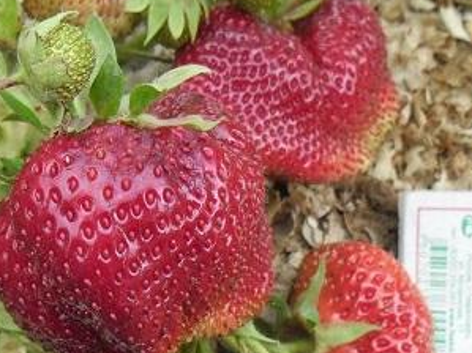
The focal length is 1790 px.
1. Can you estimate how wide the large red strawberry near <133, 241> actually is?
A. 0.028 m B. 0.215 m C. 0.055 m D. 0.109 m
C
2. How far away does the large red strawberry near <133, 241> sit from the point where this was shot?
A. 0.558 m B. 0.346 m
B
